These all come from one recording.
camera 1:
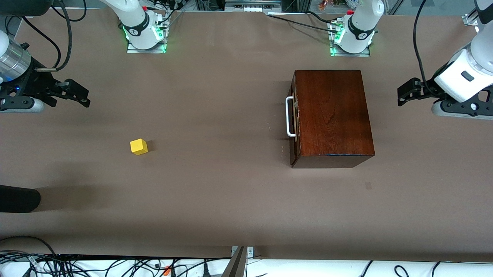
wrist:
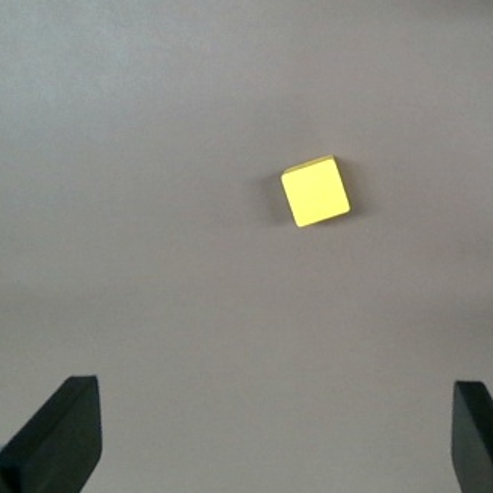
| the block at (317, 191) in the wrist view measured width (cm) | 5.2 |
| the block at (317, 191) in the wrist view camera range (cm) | 52.8 |
